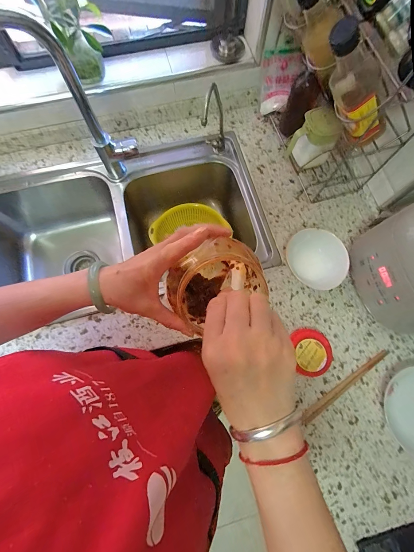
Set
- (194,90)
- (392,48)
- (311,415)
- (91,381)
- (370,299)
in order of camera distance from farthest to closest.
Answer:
1. (194,90)
2. (370,299)
3. (311,415)
4. (392,48)
5. (91,381)

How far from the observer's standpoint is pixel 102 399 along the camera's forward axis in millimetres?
264

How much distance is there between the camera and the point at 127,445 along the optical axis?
24.7 cm

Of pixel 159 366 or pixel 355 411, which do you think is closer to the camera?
pixel 159 366

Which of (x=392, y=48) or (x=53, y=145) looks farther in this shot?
(x=53, y=145)

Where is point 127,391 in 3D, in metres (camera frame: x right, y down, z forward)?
(-0.097, 0.142, 0.311)

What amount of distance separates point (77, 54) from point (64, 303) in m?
0.55

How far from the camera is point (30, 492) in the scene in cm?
16.1

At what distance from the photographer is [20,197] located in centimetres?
67.2

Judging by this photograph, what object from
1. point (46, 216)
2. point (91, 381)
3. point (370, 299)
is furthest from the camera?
point (46, 216)

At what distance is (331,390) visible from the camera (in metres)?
0.52

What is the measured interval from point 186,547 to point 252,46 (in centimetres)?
91.4

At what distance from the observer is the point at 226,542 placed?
3.881ft

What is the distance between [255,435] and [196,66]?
2.503 feet

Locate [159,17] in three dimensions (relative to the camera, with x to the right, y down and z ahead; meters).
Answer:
(-0.123, -0.676, 0.661)

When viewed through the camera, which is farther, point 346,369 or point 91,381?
point 346,369

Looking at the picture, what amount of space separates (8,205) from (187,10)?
2.272 feet

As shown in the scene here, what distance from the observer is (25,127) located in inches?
24.38

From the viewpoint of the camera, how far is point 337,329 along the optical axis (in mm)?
557

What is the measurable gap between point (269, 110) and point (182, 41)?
0.915 feet

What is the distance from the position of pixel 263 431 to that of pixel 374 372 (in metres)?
0.47

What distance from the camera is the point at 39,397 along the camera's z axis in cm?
22.0

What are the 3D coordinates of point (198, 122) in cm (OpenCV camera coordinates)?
(-2.3, -42.7, 70.4)
